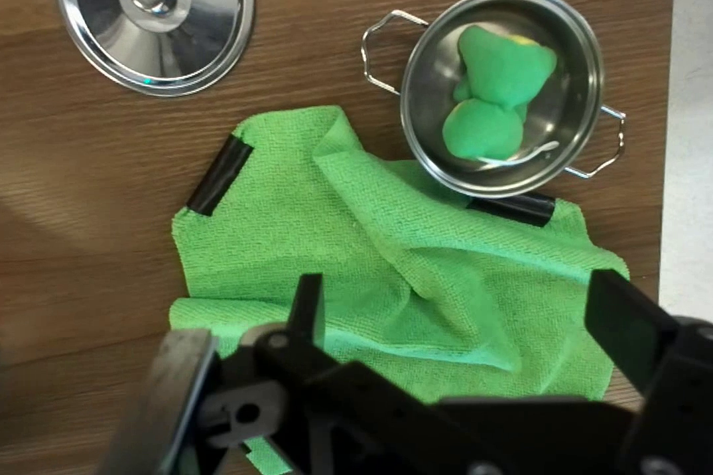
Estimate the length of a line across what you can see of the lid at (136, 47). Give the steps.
Real size: about 8.7 cm
Endpoints: (77, 47), (245, 47)
Size in pixels = 245 - 77 = 168 px
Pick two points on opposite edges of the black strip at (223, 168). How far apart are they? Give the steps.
Real size: about 4.9 cm
Endpoints: (197, 212), (241, 141)
Size in pixels = sqrt((241 - 197)^2 + (212 - 141)^2) = 84 px
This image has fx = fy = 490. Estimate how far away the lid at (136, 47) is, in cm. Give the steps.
Depth = focal length * real size / size in pixels = 490 * 8.7 / 168 = 25.4 cm
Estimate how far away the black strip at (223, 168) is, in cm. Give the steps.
Depth = focal length * real size / size in pixels = 490 * 4.9 / 84 = 28.6 cm
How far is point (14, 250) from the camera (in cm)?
29.5
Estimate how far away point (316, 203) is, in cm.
29.2
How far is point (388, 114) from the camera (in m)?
0.278
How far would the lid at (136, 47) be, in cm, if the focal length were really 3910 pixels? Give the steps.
Depth = focal length * real size / size in pixels = 3910 * 8.7 / 168 = 202.5 cm
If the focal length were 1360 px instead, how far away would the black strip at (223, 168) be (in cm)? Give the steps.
Depth = focal length * real size / size in pixels = 1360 * 4.9 / 84 = 79.3 cm
